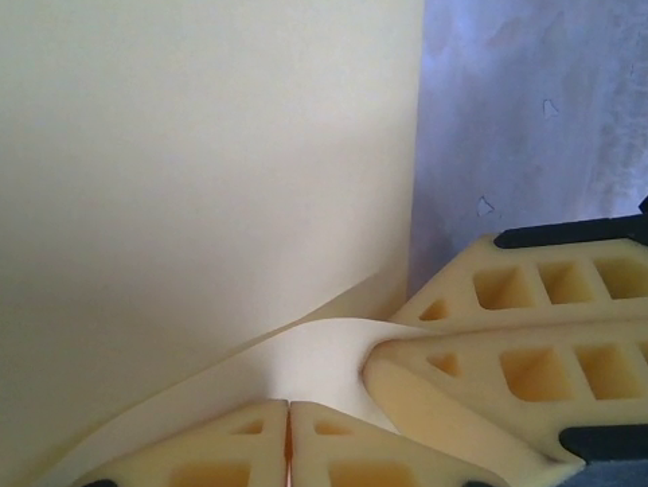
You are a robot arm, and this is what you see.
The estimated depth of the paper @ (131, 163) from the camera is 6.4 cm.
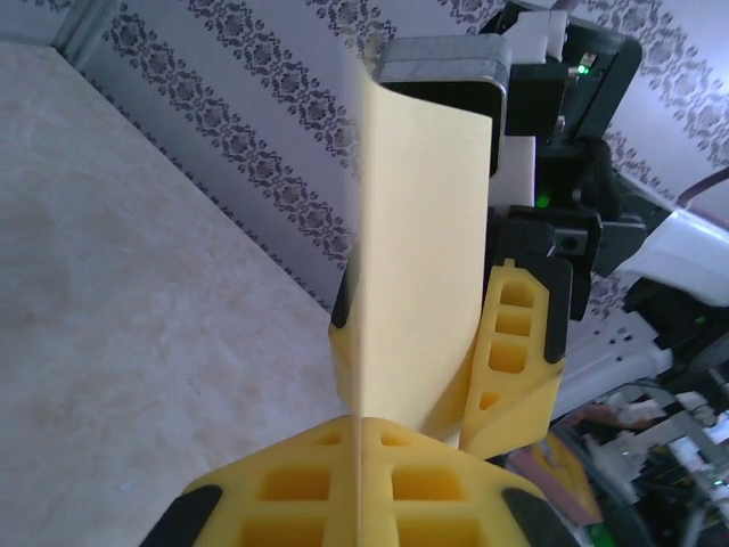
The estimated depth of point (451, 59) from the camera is 13.6 cm.
